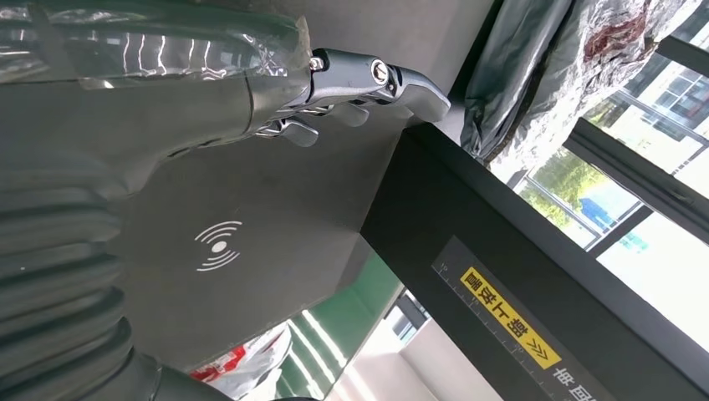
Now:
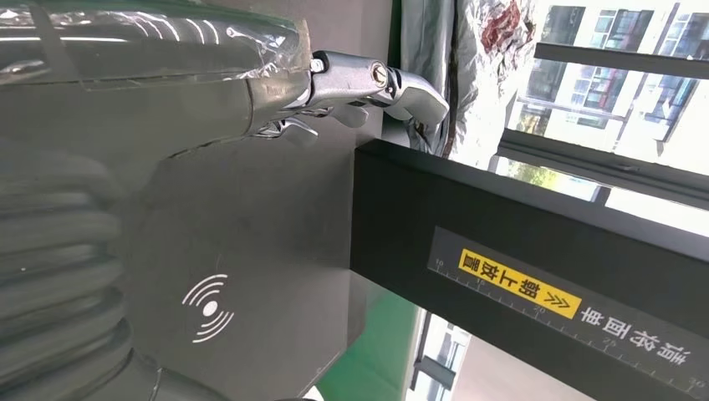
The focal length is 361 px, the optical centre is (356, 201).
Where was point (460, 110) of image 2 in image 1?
[528, 116]
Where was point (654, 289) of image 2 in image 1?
[634, 384]
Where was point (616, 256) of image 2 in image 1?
[613, 341]
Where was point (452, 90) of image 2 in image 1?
[529, 93]
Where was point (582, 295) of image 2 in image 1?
[563, 356]
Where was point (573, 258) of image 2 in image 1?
[571, 324]
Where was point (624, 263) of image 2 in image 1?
[618, 351]
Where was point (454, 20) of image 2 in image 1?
[564, 18]
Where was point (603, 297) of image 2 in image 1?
[581, 367]
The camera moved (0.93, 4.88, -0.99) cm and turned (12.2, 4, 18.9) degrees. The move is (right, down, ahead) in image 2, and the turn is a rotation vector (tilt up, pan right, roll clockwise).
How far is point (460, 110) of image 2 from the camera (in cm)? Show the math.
Same point in image 1: (528, 116)
Lens distortion: small
Corrected for the turn = (528, 116) rotated by (-12.2, -4, -18.9) degrees = (470, 151)
Disparity in y = 151 - 110 = 41 px
Pixels from centre = 151 - 201 = -50 px
Depth = (focal length * move down - pixels from centre * move ahead) / disparity = (361 * 4.88 - (-50) * (-0.99)) / 41 = (1761.68 - 49.5) / 41 = 1712.18 / 41 = 41.8 cm
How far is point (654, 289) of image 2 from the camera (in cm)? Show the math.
Same point in image 1: (634, 384)
Lens distortion: small
Corrected for the turn = (634, 384) rotated by (-12.2, -4, -18.9) degrees = (681, 369)
Disparity in y = 369 - 289 = 80 px
Pixels from centre = 369 - 201 = 168 px
Depth = (focal length * move down - pixels from centre * move ahead) / disparity = (361 * 4.88 - 168 * (-0.99)) / 80 = (1761.68 - (-166.32)) / 80 = 1928 / 80 = 24.1 cm
